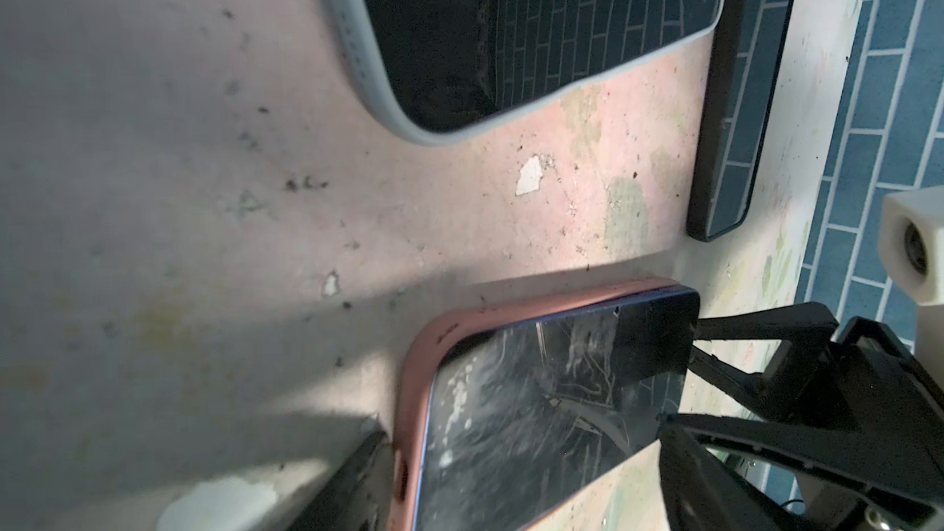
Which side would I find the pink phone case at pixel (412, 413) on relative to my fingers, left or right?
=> left
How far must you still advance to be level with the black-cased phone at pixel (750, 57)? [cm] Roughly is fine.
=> 14
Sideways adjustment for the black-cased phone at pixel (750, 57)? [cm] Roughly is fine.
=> right by 12
